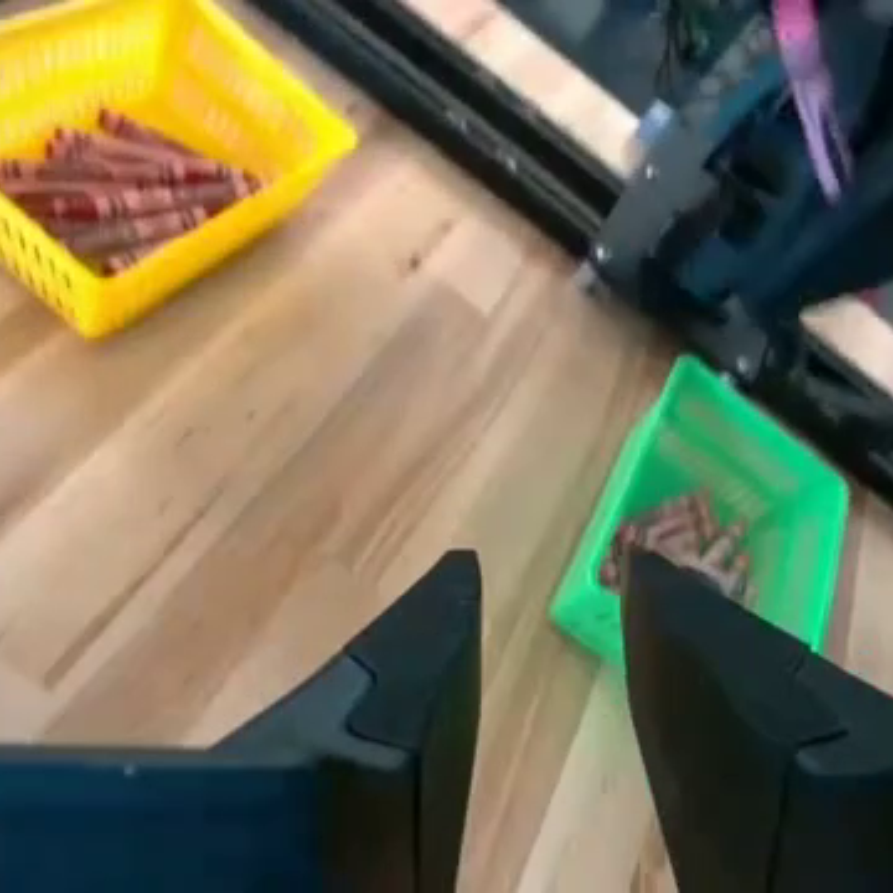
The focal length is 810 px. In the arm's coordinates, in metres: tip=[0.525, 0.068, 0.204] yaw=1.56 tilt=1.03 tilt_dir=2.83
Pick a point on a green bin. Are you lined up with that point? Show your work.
Green bin: pixel (710, 445)
Where the gripper would land if lowered straight down: (237, 840)
Gap right in the picture: about 0.205 m
Gap up in the picture: about 0.200 m
Picture right, in the arm's axes = (cos(yaw), sin(yaw)) = (cos(1.56), sin(1.56)) = (0.011, 1.000)
Picture up, in the arm's axes = (-sin(yaw), cos(yaw)) = (-1.000, 0.011)
Move = gap right * picture right + gap up * picture up = 0.205 * (0.011, 1.000) + 0.200 * (-1.000, 0.011) = (-0.198, 0.207) m
Goal = tip + move = (0.525, 0.068) + (-0.198, 0.207) = (0.327, 0.275) m
Distance to move = sqrt((-0.198)^2 + 0.207^2) = 0.286 m
Lined up (within 0.02 m)? 0.286 >= 0.02, so no
